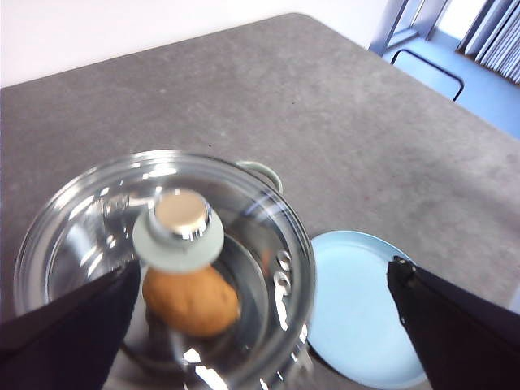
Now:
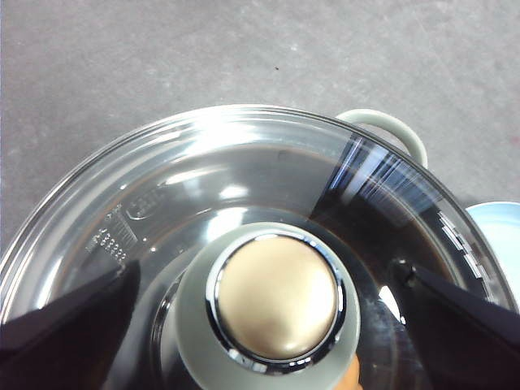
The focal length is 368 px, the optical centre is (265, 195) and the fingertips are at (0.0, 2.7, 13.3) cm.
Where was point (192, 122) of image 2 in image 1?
[149, 159]
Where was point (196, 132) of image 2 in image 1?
[150, 165]
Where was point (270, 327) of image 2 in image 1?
[175, 220]
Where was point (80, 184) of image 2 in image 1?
[79, 186]
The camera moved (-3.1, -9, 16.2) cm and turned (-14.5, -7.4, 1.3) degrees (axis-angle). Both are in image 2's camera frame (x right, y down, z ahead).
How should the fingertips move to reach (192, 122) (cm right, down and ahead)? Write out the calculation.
In image 1: (149, 159)
Lens distortion: small
Corrected for the turn = (149, 159) rotated by (14.5, 7.4, -1.3) degrees = (193, 65)
Disparity in y = 65 − 122 = -57 px
Pixels from centre = 65 − 195 = -130 px
Depth = (focal length × move down − pixels from centre × move ahead) / disparity = (368 × (-9) − (-130) × 16.2) / (-57) = (-3312 − (-2106)) / (-57) = -1206 / (-57) = 21.2 cm
Right of the camera = (x − centre x) × depth / focal length = (192 − 265) × 21.2 / 368 = -4.2 cm
Down from the camera = (y − centre y) × depth / focal length = (122 − 195) × 21.2 / 368 = -4.2 cm
Offset = (right, down, depth) − fingertips = (-4.2, -4.2, 21.2) − (0.0, 2.7, 13.3) = (-4.2, -6.9, 7.9) cm
If I closed now, would that point be between the fingertips? no
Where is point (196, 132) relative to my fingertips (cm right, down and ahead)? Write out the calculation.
In image 1: (150, 165)
Lens distortion: small
Corrected for the turn = (150, 165) rotated by (14.5, 7.4, -1.3) degrees = (194, 72)
Disparity in y = 72 − 132 = -60 px
Pixels from centre = 72 − 195 = -123 px
Depth = (focal length × move down − pixels from centre × move ahead) / disparity = (368 × (-9) − (-123) × 16.2) / (-60) = (-3312 − (-1992.6)) / (-60) = -1319.4 / (-60) = 22.0 cm
Right of the camera = (x − centre x) × depth / focal length = (196 − 265) × 22.0 / 368 = -4.1 cm
Down from the camera = (y − centre y) × depth / focal length = (132 − 195) × 22.0 / 368 = -3.8 cm
Offset = (right, down, depth) − fingertips = (-4.1, -3.8, 22.0) − (0.0, 2.7, 13.3) = (-4.1, -6.5, 8.7) cm
If I closed now, would that point be between the fingertips? no
